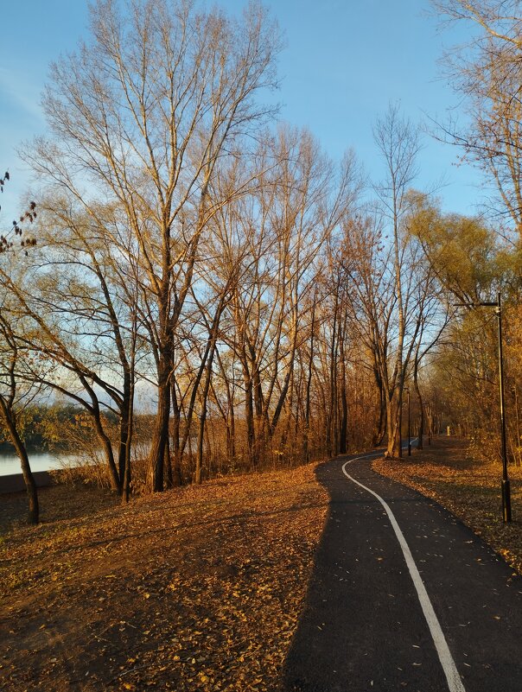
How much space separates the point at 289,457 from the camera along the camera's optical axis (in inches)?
1065

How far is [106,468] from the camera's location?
27656 millimetres

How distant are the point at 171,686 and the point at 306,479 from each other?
1510 cm

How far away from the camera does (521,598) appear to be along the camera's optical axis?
20.5 ft

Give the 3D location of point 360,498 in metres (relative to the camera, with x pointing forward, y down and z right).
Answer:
(13.57, 3.99, 2.60)

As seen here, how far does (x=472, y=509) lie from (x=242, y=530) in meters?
6.23

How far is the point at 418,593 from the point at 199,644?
2.91m

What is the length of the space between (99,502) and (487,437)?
1881cm

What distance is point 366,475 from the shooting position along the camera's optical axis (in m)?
20.0

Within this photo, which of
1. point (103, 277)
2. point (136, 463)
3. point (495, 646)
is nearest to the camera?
point (495, 646)

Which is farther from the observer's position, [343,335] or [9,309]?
[343,335]

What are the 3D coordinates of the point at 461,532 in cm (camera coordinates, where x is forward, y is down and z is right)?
(992, 356, 383)

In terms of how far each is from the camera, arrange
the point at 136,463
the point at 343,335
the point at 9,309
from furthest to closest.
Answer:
1. the point at 343,335
2. the point at 136,463
3. the point at 9,309

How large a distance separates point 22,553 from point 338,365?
31.9 metres

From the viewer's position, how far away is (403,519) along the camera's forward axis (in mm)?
10836

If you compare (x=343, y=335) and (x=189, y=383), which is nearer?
(x=189, y=383)

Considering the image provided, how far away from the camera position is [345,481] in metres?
17.7

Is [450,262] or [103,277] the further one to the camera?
[450,262]

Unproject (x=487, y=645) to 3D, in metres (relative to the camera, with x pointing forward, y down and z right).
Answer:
(4.89, 2.82, 2.13)

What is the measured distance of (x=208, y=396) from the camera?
27641 mm

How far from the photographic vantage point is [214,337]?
20156 millimetres

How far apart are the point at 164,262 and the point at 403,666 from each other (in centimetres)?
1484

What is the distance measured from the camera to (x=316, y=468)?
910 inches
